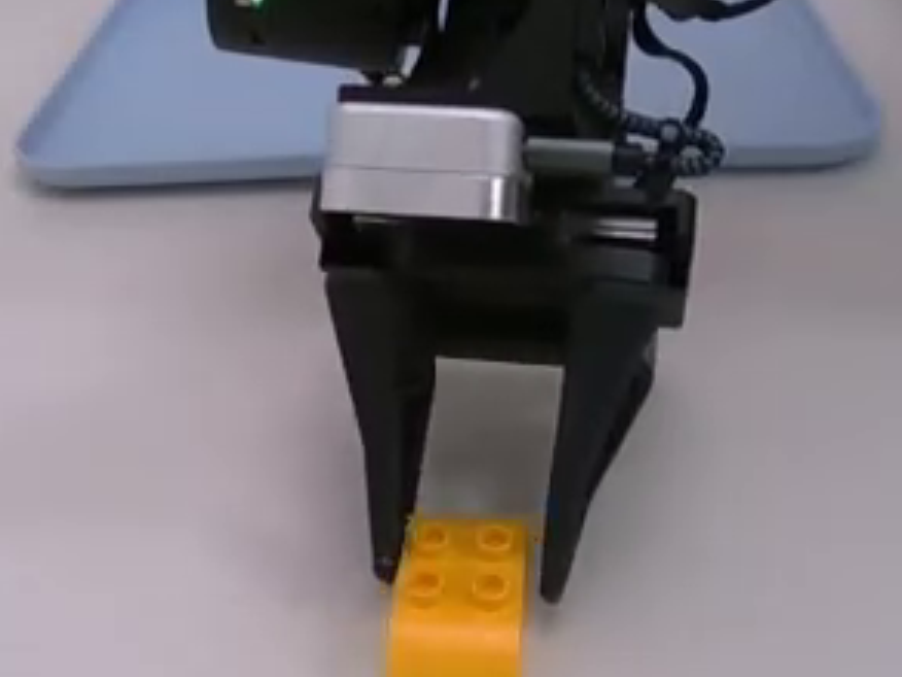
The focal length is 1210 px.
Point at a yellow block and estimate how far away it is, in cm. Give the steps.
Pixel: (467, 573)
Edges: (389, 618), (525, 626)
Apparent size = √((525 − 389)² + (626 − 618)²) = 136 px
Physical size ≈ 3.2 cm
Distance from the camera = focal length × physical size / apparent size = 1210 × 3.2 / 136 = 28.5 cm
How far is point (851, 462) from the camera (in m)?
0.359
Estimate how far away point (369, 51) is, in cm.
31.4
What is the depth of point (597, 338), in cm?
29.3
